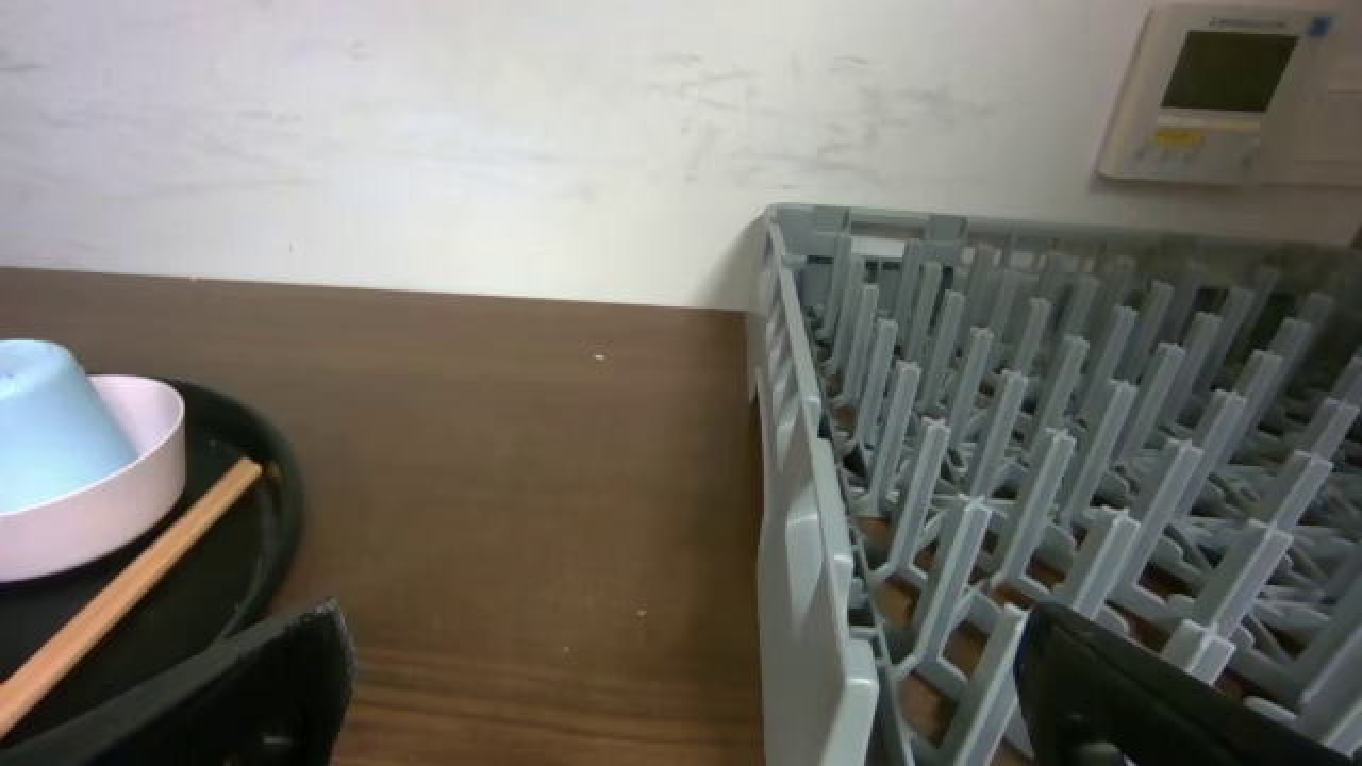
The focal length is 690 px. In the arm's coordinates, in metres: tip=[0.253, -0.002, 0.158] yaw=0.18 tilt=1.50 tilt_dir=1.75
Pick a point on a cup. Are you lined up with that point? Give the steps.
Cup: at (64, 439)
Going straight down, the gripper lands: below the image
Gap right in the image ≈ -0.265 m
Gap up in the image ≈ 0.182 m
Image right, in the arm's axes = (cos(yaw), sin(yaw)) = (cos(0.18), sin(0.18)) = (0.984, 0.179)
Image up, in the arm's axes = (-sin(yaw), cos(yaw)) = (-0.179, 0.984)
Move = gap right × image right + gap up × image up = -0.265 × (0.984, 0.179) + 0.182 × (-0.179, 0.984) = (-0.293, 0.132) m
New position = tip + move = (0.253, -0.002) + (-0.293, 0.132) = (-0.040, 0.130) m
Length of the move = √((-0.293)² + 0.132²) = 0.321 m
Lined up (within 0.02 m)? 0.321 ≥ 0.02, so no
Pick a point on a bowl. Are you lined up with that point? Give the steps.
Bowl: at (58, 533)
Going straight down, the gripper lands: below the image
Gap right in the image ≈ -0.260 m
Gap up in the image ≈ 0.158 m
Image right, in the arm's axes = (cos(yaw), sin(yaw)) = (cos(0.18), sin(0.18)) = (0.984, 0.179)
Image up, in the arm's axes = (-sin(yaw), cos(yaw)) = (-0.179, 0.984)
Move = gap right × image right + gap up × image up = -0.260 × (0.984, 0.179) + 0.158 × (-0.179, 0.984) = (-0.284, 0.109) m
New position = tip + move = (0.253, -0.002) + (-0.284, 0.109) = (-0.031, 0.107) m
Length of the move = √((-0.284)² + 0.109²) = 0.304 m
Lined up (within 0.02 m)? 0.304 ≥ 0.02, so no
